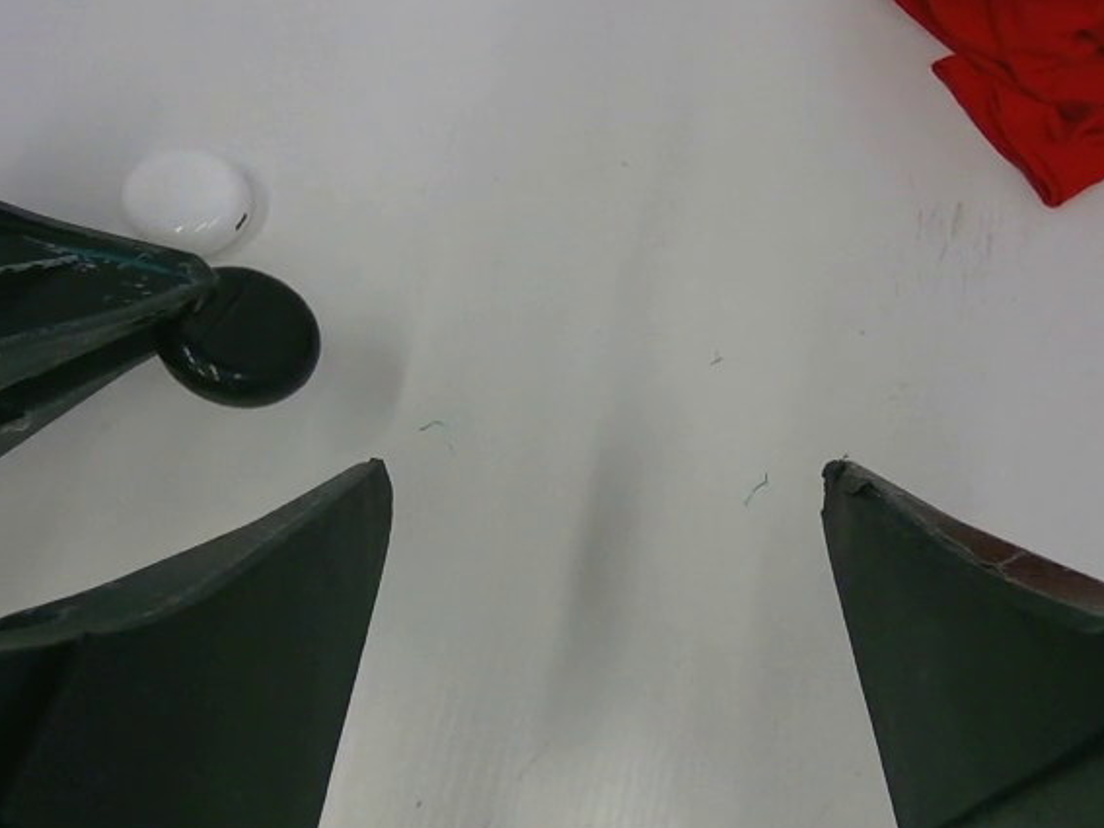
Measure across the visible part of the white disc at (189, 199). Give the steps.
Real size: about 5.1 cm
Opposite edges: (126, 181), (249, 217)
Size in the image = sqrt((249 - 126)^2 + (217 - 181)^2) = 128 px
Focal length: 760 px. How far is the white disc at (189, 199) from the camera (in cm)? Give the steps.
Depth = focal length * real size / size in the image = 760 * 5.1 / 128 = 30.3 cm
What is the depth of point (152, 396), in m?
0.297
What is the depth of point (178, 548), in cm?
27.8
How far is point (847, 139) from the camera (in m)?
0.385
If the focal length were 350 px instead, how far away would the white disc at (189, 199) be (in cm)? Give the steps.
Depth = focal length * real size / size in the image = 350 * 5.1 / 128 = 13.9 cm
